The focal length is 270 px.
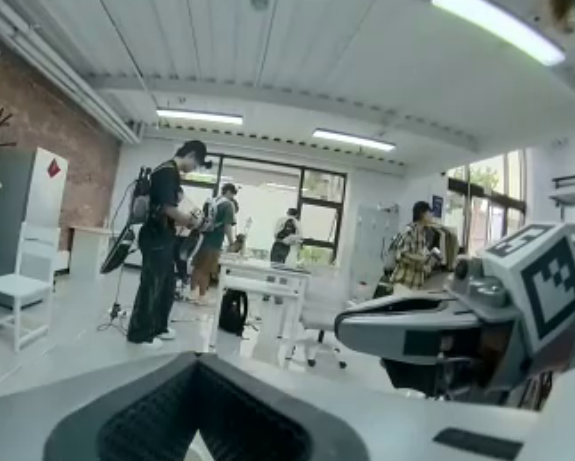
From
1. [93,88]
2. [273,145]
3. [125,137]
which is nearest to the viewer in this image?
[93,88]

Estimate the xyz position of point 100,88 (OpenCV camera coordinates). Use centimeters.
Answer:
(-235.1, -197.1, 271.7)

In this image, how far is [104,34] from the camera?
76.88 inches

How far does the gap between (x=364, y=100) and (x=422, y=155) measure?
226.4cm

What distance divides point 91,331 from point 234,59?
3.116 meters

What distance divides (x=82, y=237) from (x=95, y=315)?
5.939 ft

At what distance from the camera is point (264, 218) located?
5128 mm

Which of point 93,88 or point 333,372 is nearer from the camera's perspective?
point 333,372

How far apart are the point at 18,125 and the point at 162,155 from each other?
293.8 centimetres

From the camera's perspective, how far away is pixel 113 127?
3.663m

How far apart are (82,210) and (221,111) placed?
2.813m

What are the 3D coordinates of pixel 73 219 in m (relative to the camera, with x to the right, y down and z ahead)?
(-3.170, -0.157, 3.185)

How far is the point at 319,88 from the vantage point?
3206mm

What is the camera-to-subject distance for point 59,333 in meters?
1.527

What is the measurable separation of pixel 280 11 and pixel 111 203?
4.424 meters

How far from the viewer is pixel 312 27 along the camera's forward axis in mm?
2164

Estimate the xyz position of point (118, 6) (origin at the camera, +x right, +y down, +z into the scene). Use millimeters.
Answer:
(-1324, -2057, 1632)

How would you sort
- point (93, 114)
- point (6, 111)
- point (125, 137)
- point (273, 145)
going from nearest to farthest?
point (6, 111) → point (93, 114) → point (125, 137) → point (273, 145)

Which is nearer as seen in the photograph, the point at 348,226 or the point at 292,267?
the point at 292,267

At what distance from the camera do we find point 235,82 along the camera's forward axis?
3.124 meters

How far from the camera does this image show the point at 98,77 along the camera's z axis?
2697 mm

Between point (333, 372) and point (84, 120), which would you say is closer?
point (333, 372)

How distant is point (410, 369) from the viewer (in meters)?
0.231
